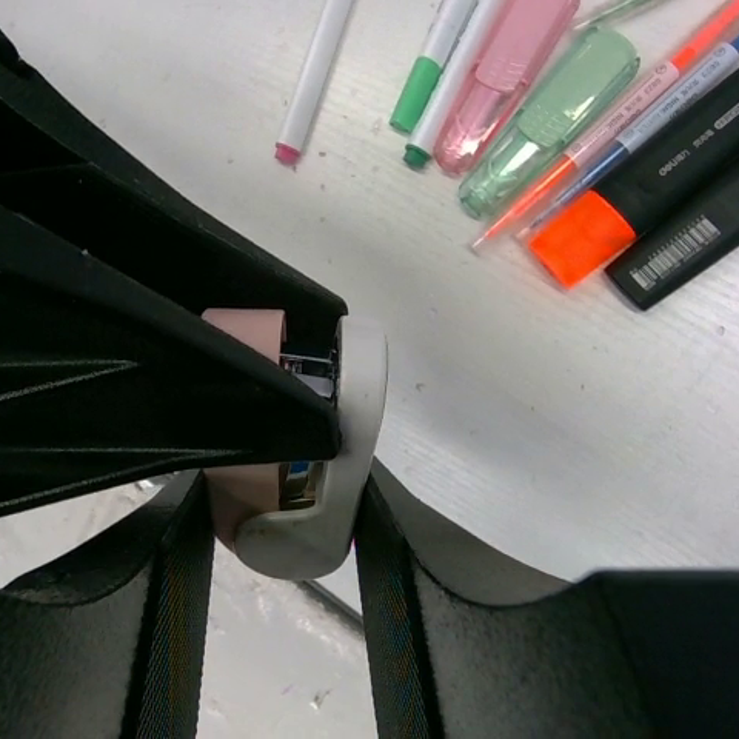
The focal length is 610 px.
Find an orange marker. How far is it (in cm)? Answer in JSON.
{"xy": [591, 139], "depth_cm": 24.5}
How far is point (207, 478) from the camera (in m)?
0.122
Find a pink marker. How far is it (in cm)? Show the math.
Location: (522, 42)
Edges: (475, 63), (523, 94)
Apparent size = √((523 − 475)² + (94 − 63)²) = 57 px
True size ≈ 2.4 cm
Depth = focal length × true size ÷ apparent size = 610 × 2.4 ÷ 57 = 25.7 cm
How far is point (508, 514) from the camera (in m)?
0.274
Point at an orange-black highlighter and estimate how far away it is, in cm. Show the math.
Location: (695, 147)
Edges: (644, 146), (686, 198)
Apparent size = √((686 − 644)² + (198 − 146)²) = 67 px
True size ≈ 2.6 cm
Depth = focal length × true size ÷ apparent size = 610 × 2.6 ÷ 67 = 23.7 cm
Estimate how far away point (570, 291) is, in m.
0.258
